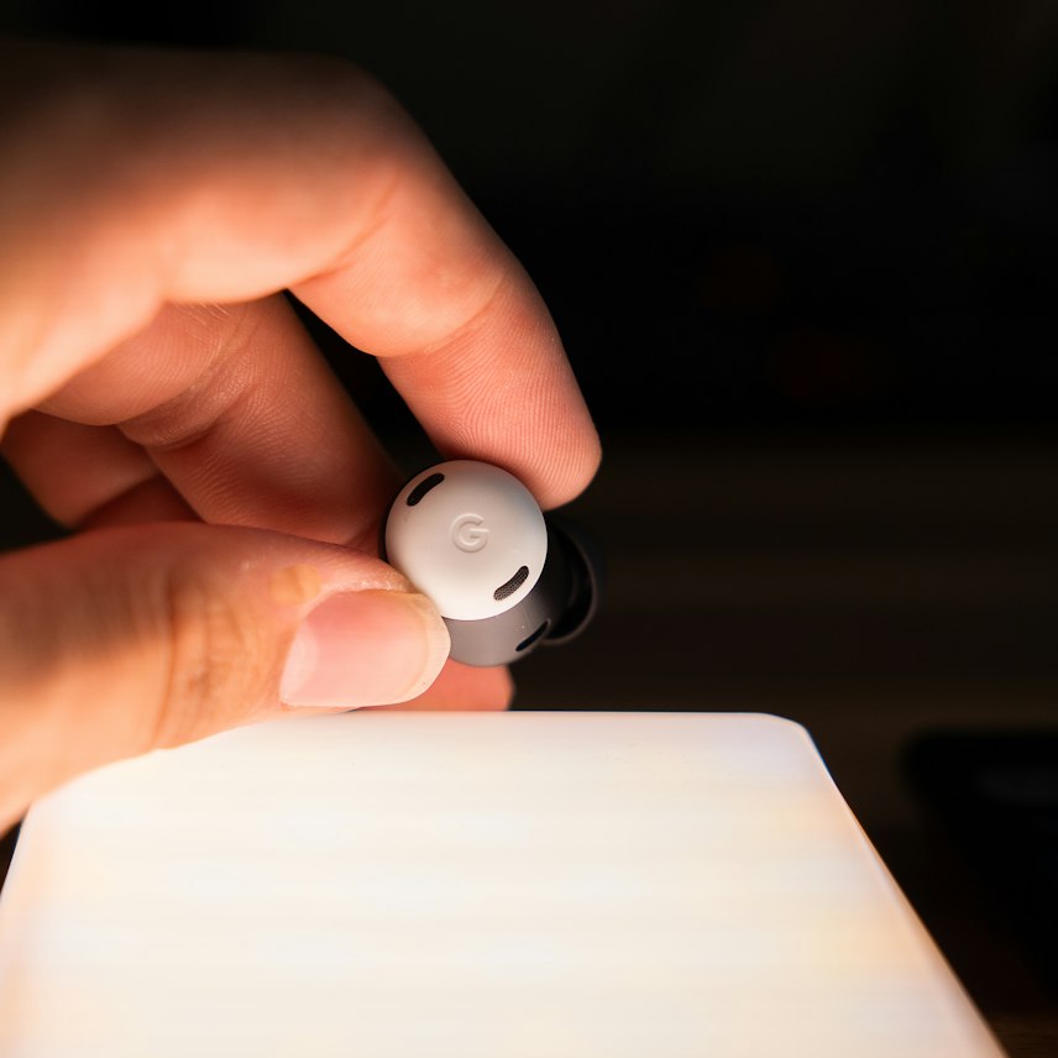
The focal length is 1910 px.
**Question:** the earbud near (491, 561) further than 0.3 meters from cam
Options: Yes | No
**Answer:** No

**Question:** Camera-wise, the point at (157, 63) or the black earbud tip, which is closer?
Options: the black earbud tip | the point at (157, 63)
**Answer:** the point at (157, 63)

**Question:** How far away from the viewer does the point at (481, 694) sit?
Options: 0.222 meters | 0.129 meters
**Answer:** 0.222 meters

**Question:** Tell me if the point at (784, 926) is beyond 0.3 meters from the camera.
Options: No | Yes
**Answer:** No

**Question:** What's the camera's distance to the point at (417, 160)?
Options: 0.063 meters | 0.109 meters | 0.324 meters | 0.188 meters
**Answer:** 0.188 meters

